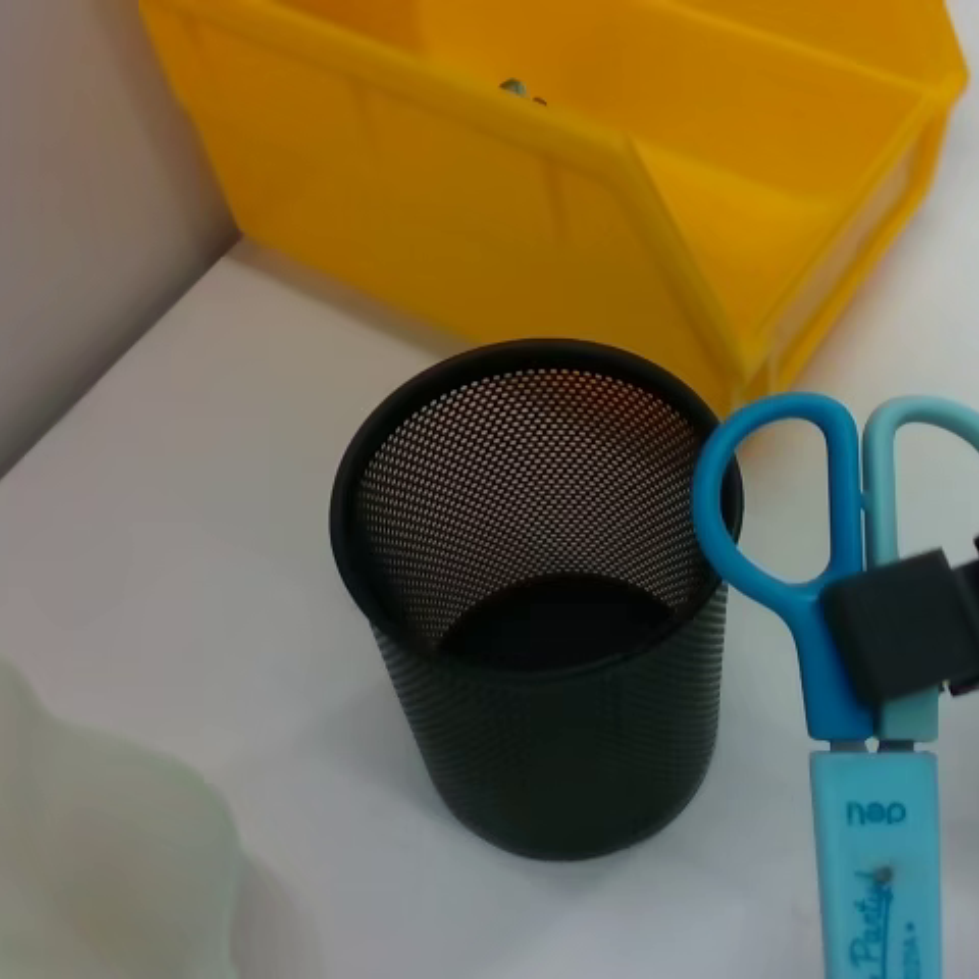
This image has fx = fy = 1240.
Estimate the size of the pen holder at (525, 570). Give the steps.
True span ≈ 12.4 cm
Edges: (515, 344), (545, 857)
Apparent span = √((545 - 515)² + (857 - 344)²) = 514 px
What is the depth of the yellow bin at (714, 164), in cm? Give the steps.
True span ≈ 22.4 cm
Edges: (231, 204), (916, 204)
Apparent span = 916 - 231 = 685 px
Distance = focal length · true span / apparent span = 1240 · 22.4 / 685 = 40.5 cm
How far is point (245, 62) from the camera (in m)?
0.35
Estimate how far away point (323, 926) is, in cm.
30.2
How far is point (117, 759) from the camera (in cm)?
27.0
